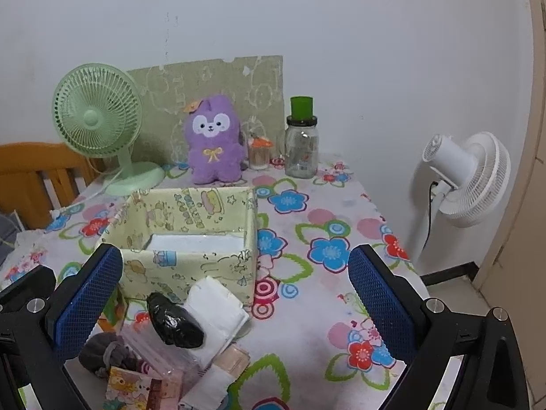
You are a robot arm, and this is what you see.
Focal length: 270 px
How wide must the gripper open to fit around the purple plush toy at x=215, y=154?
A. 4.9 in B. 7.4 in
A. 4.9 in
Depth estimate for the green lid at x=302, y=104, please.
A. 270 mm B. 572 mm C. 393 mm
B. 572 mm
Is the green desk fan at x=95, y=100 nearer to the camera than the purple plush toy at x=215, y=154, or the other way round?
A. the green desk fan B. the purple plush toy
A. the green desk fan
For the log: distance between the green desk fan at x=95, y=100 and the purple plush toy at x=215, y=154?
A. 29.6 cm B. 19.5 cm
A. 29.6 cm
